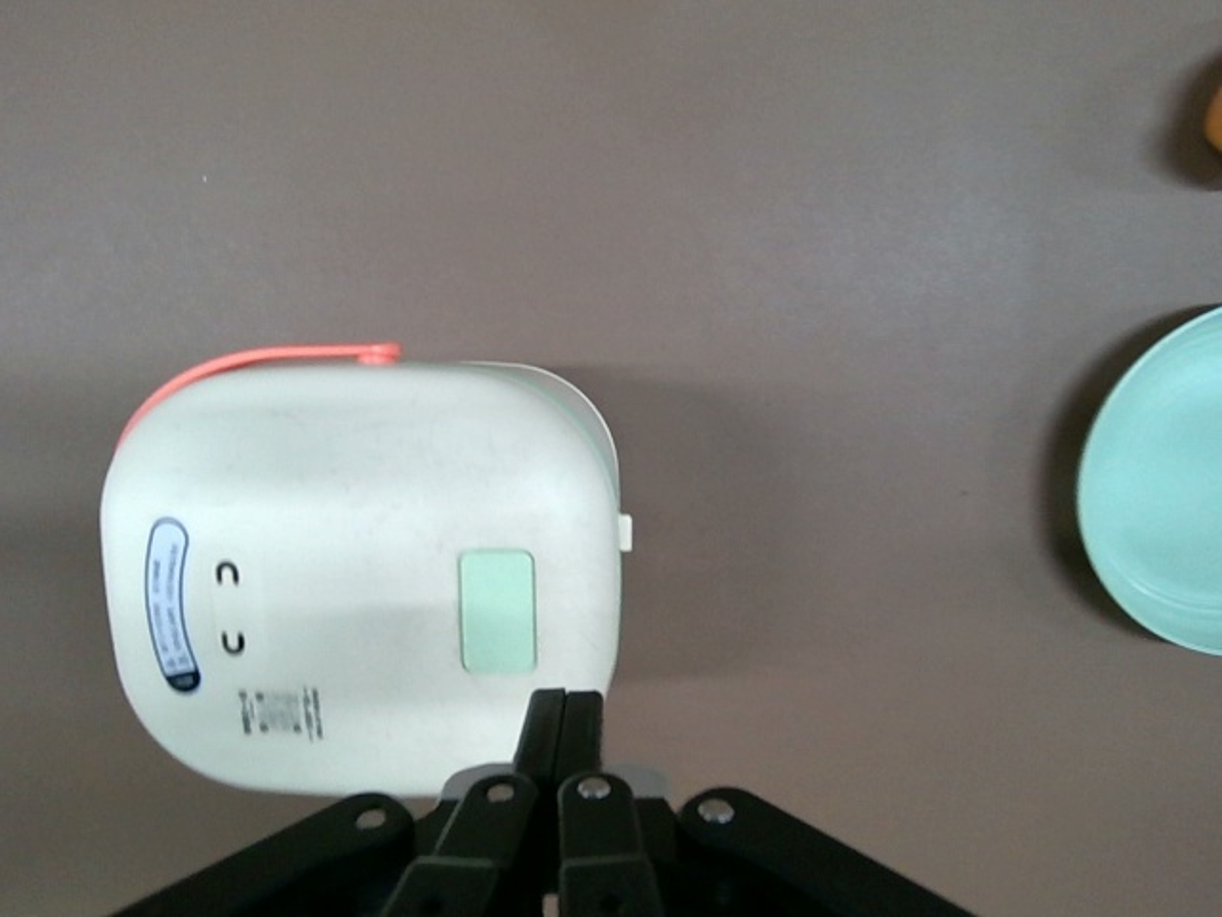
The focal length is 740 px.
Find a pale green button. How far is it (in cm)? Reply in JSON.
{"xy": [493, 577], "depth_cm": 24.9}
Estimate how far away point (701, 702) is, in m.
0.45
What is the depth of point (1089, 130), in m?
0.39
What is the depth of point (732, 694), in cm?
44.4
